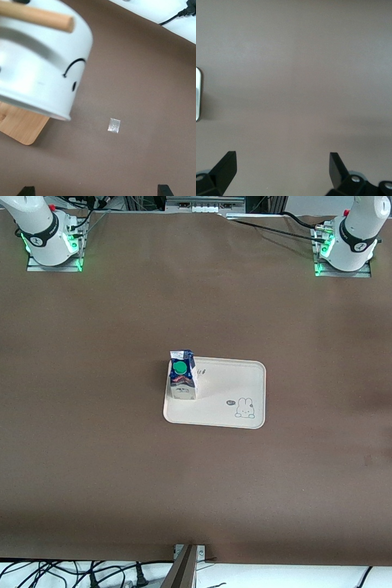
Say the depth of the small pale scrap seen at (114, 126). A rough figure will do.
Answer:
Estimated at 0.46 meters.
What's the range from the camera to the surface at (158, 38)? A rough figure will do.
Answer:
Estimated at 0.52 meters.
How long would a straight line from the surface at (60, 177) to the small pale scrap seen at (114, 126) be? A rough figure will do.
Answer:
That's roughly 0.16 meters.
Which has the larger depth value, the surface at (41, 111) or the surface at (80, 149)?
Answer:
The surface at (80, 149) sits farther back.
Need the closer of the surface at (116, 17) and the surface at (60, 177) to the camera.
Answer:
Should be the surface at (60, 177).
Compute the depth of the surface at (159, 136) in camera coordinates. A rough figure will do.
Answer:
Estimated at 0.47 meters.
What's the depth to the surface at (130, 31)? A rough figure will do.
Answer:
0.51 meters or so.
